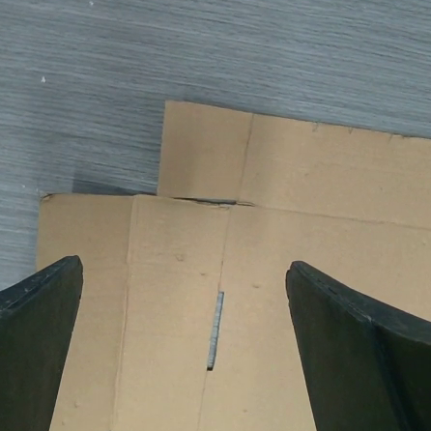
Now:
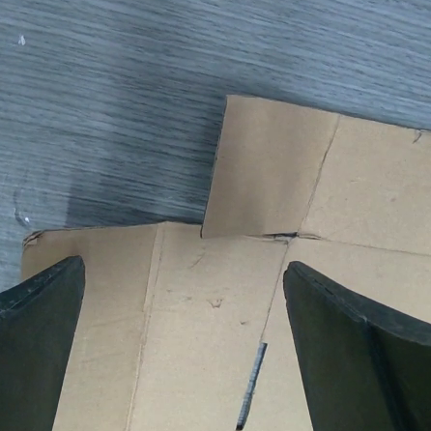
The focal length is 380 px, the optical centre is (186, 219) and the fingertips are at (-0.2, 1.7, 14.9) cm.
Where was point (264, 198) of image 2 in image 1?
[207, 175]
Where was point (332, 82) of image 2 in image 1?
[247, 93]
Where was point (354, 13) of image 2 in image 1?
[256, 48]
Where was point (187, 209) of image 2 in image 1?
[154, 186]
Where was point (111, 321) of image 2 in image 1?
[102, 268]
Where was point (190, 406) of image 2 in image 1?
[168, 346]
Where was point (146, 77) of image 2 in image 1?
[121, 98]
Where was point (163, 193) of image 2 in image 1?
[137, 175]
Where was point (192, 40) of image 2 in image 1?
[149, 72]
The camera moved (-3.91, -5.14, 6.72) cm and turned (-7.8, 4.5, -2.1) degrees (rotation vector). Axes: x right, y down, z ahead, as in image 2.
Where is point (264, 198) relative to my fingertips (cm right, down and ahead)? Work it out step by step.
In image 1: (207, 175)
Lens distortion: small
With the camera's turn undone = (207, 175) rotated by (7.8, -4.5, 2.1) degrees = (180, 122)
Parallax in x = 180 - 264 = -84 px
Pixels from centre = 180 - 186 = -6 px
Depth = (focal length * move right - pixels from centre * move ahead) / parallax = (380 * (-3.91) - (-6) * 6.72) / (-84) = (-1485.8 - (-40.32)) / (-84) = -1445.48 / (-84) = 17.2 cm
Right of the camera = (x - centre x) * depth / focal length = (264 - 186) * 17.2 / 380 = 3.5 cm
Down from the camera = (y - centre y) * depth / focal length = (198 - 219) * 17.2 / 380 = -1.0 cm
From the fingertips = (right, down, depth) - fingertips = (3.5, -1.0, 17.2) - (-0.2, 1.7, 14.9) = (3.7, -2.7, 2.3) cm
Between the fingers? no
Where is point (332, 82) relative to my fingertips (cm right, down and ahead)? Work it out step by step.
In image 1: (247, 93)
Lens distortion: small
With the camera's turn undone = (247, 93) rotated by (7.8, -4.5, 2.1) degrees = (225, 36)
Parallax in x = 225 - 332 = -107 px
Pixels from centre = 225 - 186 = 39 px
Depth = (focal length * move right - pixels from centre * move ahead) / parallax = (380 * (-3.91) - 39 * 6.72) / (-107) = (-1485.8 - 262.08) / (-107) = -1747.88 / (-107) = 16.3 cm
Right of the camera = (x - centre x) * depth / focal length = (332 - 186) * 16.3 / 380 = 6.3 cm
Down from the camera = (y - centre y) * depth / focal length = (82 - 219) * 16.3 / 380 = -5.9 cm
From the fingertips = (right, down, depth) - fingertips = (6.3, -5.9, 16.3) - (-0.2, 1.7, 14.9) = (6.5, -7.6, 1.4) cm
Between the fingers? no
